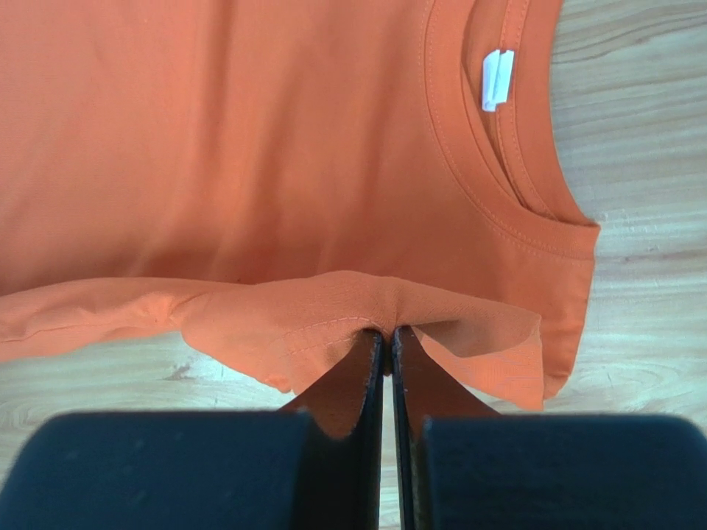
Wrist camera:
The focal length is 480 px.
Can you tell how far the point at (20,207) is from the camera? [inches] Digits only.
13.4

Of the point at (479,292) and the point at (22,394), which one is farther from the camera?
point at (22,394)

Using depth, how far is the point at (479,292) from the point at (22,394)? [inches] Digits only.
13.9

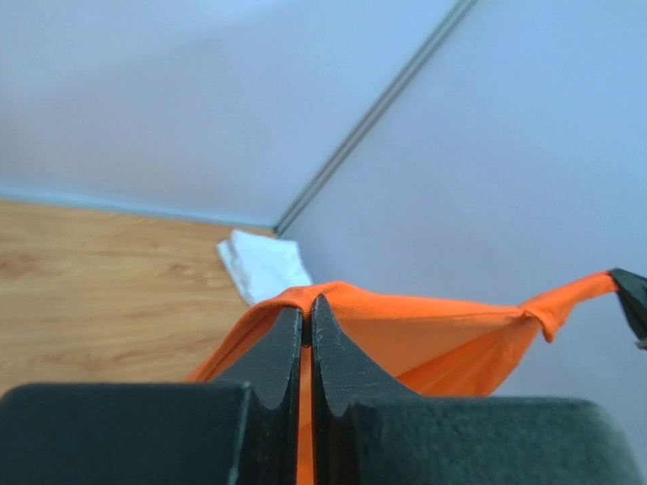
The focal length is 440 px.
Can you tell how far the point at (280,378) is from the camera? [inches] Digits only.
3.0

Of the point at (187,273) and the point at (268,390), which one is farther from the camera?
point at (187,273)

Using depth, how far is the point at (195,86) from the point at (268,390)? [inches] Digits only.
33.1

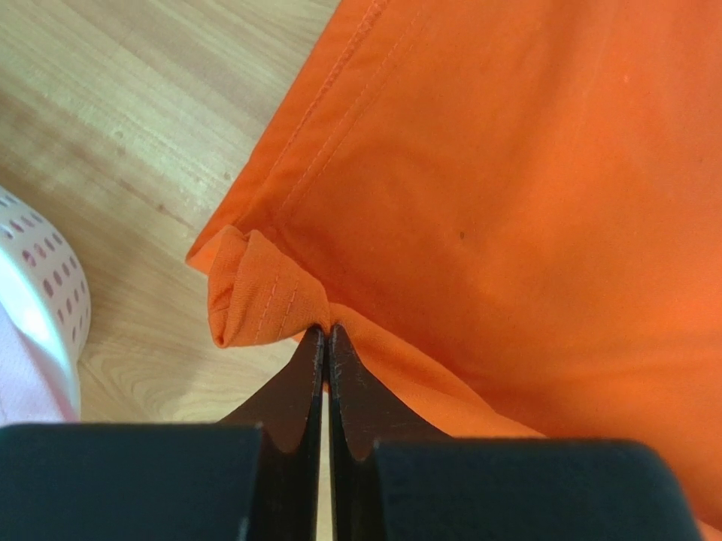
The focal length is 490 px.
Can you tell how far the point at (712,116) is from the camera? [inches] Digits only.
9.3

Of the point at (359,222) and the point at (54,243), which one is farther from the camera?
point at (359,222)

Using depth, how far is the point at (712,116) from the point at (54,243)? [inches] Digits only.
11.7

